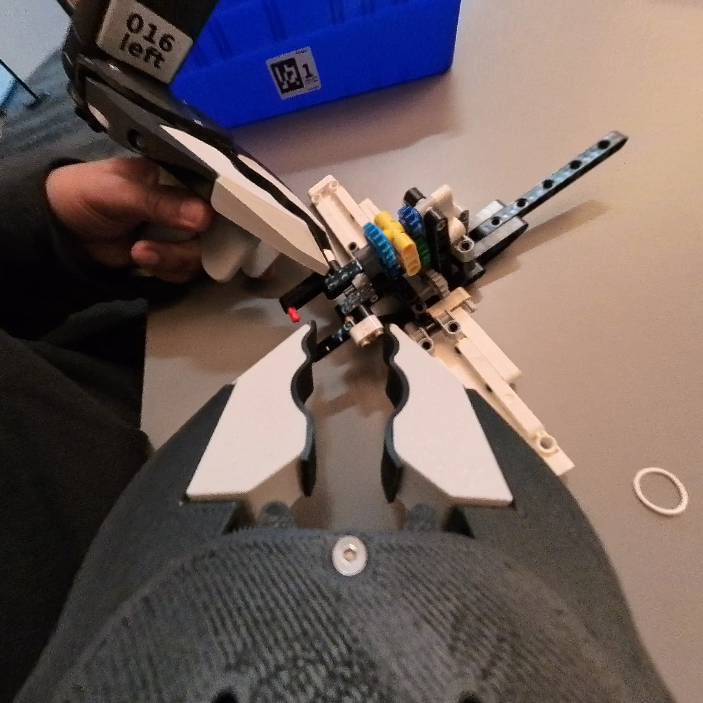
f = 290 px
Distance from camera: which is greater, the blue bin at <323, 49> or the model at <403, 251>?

blue bin

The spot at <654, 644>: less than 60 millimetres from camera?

no

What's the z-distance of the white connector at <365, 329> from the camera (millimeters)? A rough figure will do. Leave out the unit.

139

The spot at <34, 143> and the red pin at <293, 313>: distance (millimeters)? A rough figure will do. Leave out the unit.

3539

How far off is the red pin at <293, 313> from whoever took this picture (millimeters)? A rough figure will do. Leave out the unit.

155

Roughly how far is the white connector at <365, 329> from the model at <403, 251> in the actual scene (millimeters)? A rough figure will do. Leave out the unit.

38

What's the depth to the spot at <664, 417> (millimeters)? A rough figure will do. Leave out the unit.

129

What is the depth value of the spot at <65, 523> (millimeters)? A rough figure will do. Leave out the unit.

138

